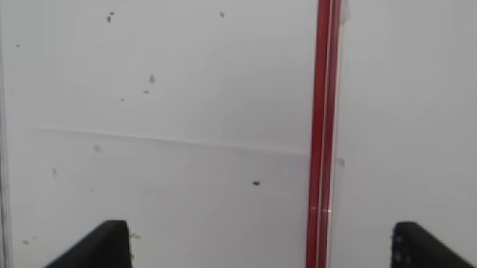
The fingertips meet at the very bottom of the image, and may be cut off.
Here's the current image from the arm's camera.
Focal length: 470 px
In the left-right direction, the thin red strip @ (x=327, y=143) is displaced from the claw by 3 cm to the right.
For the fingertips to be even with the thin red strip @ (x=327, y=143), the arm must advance 11 cm.
